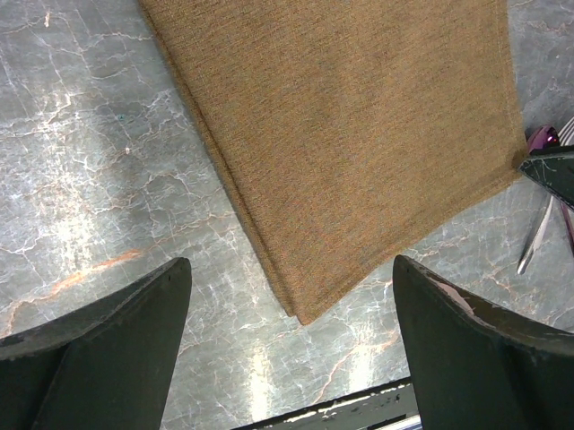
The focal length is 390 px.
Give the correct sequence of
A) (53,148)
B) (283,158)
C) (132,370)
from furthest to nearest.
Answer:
(283,158) > (53,148) > (132,370)

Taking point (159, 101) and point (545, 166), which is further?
point (545, 166)

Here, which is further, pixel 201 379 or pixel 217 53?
pixel 201 379

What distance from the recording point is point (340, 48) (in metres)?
0.25

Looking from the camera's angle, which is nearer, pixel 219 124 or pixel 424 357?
pixel 424 357

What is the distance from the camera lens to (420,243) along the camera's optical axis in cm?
32.9

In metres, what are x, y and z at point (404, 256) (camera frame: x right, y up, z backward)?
(0.043, -0.015, -0.143)

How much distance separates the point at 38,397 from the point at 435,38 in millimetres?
300

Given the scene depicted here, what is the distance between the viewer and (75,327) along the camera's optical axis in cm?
8.4

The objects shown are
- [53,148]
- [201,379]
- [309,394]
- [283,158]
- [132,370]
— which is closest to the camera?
[132,370]

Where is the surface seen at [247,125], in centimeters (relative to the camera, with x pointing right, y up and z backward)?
(-2.3, 5.3, -22.9)

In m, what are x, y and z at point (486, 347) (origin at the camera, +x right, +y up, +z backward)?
(0.039, -0.026, -0.075)

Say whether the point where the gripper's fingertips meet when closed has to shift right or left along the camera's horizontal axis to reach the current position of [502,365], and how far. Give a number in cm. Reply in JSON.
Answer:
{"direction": "right", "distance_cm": 3.8}

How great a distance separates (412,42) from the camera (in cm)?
26.7

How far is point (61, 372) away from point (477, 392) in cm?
8.0

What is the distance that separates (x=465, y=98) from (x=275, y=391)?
28.1 centimetres

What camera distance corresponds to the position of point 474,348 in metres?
0.08

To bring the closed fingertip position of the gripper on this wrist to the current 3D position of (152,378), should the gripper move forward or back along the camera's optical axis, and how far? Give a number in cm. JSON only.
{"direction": "back", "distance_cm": 4.1}

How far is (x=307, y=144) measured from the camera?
25.7cm

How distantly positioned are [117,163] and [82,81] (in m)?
0.05

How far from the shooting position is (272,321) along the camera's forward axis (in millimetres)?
297

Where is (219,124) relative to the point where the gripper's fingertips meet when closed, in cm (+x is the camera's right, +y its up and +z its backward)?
(-3.9, 7.0, -7.2)

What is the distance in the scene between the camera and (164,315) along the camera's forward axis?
0.12m

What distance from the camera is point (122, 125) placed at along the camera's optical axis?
21.9cm

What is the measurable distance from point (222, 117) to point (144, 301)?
14.1cm

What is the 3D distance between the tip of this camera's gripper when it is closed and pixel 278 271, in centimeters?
12.0

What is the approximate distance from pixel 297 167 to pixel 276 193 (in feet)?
0.08
